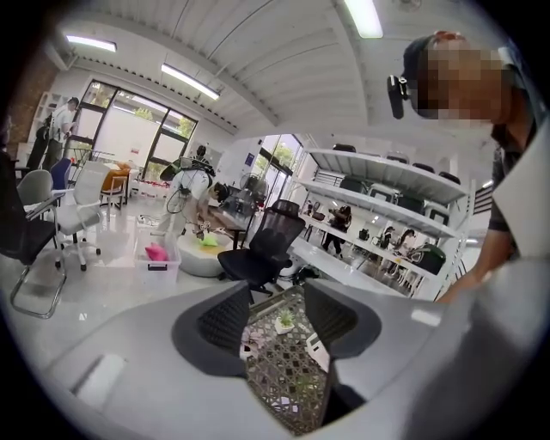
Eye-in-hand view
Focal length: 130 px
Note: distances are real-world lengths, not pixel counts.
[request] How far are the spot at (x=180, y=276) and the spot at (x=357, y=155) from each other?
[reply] roughly 226.5 centimeters
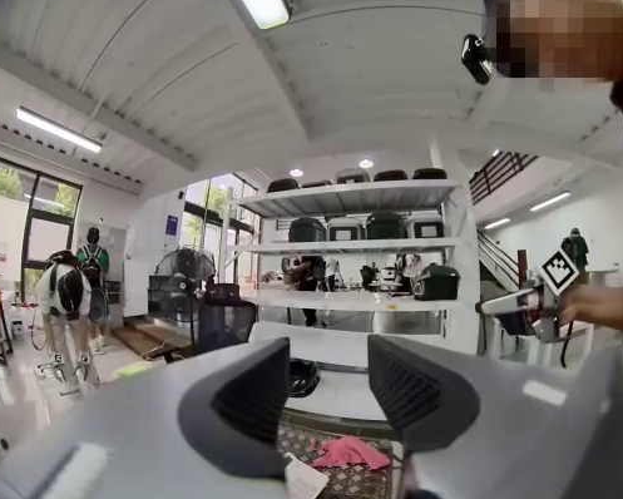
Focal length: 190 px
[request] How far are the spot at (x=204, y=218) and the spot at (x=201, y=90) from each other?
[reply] roughly 449.1 centimeters
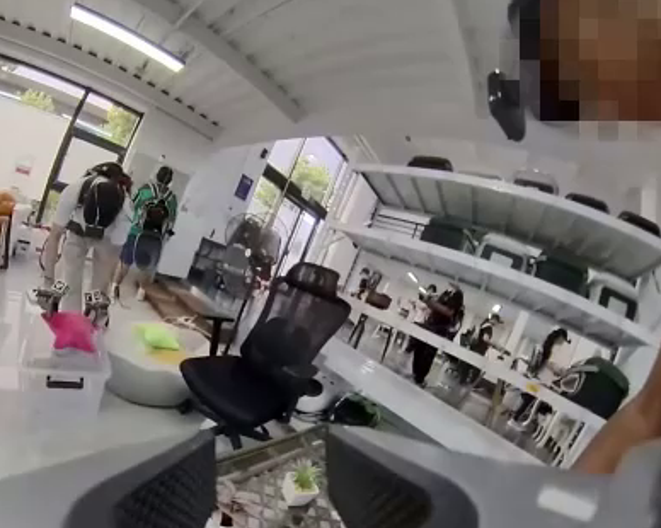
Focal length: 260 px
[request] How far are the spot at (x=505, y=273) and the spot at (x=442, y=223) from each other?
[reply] roughly 49.4 centimeters
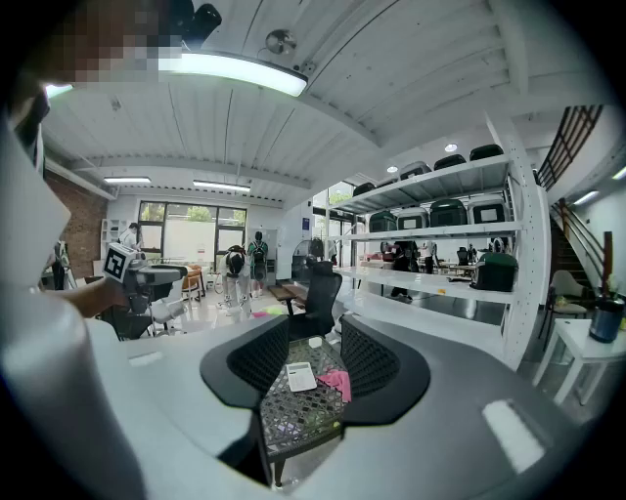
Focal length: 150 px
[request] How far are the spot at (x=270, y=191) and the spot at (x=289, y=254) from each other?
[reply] roughly 212.1 centimeters
